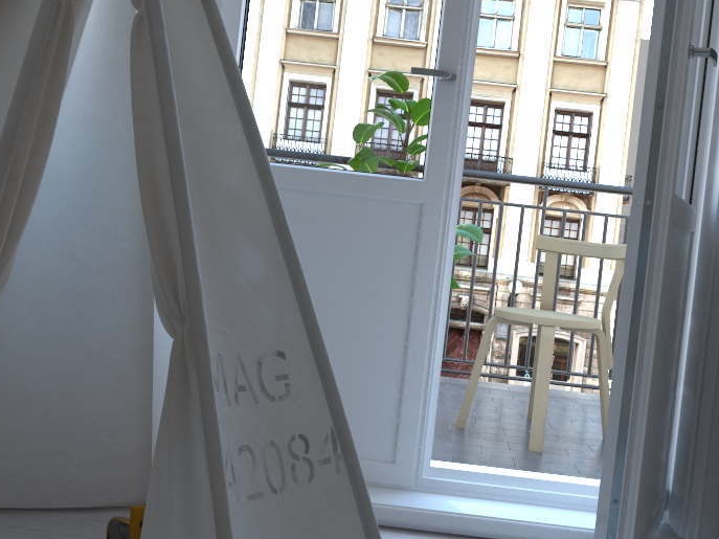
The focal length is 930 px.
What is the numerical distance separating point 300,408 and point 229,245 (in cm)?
29

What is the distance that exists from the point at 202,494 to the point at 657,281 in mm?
916

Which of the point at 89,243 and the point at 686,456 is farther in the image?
the point at 686,456

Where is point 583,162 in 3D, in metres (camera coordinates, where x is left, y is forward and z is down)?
(-5.94, 24.27, -2.83)

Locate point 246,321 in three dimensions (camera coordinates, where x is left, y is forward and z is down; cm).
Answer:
(18, 147, 8)

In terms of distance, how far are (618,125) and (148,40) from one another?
2388 centimetres

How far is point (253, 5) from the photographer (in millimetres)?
2323

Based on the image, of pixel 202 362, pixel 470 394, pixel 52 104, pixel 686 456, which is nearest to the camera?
pixel 202 362

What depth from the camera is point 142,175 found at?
1.34 m

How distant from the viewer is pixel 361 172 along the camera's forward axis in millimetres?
2313

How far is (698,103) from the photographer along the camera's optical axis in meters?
2.10

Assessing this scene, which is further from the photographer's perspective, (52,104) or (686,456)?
(686,456)

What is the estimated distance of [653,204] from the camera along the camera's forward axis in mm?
1701

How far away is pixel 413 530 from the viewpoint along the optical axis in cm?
219

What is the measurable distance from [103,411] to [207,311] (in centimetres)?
75

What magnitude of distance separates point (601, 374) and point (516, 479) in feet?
3.44

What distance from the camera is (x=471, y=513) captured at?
7.13 ft

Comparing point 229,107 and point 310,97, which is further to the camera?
point 310,97

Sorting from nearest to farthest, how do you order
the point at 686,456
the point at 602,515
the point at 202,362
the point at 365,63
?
the point at 202,362 → the point at 602,515 → the point at 686,456 → the point at 365,63

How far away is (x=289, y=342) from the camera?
1.52 meters

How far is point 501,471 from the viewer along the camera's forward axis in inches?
102

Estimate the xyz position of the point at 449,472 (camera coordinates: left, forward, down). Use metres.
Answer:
(-0.23, 2.35, 0.51)

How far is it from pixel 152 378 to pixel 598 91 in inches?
926
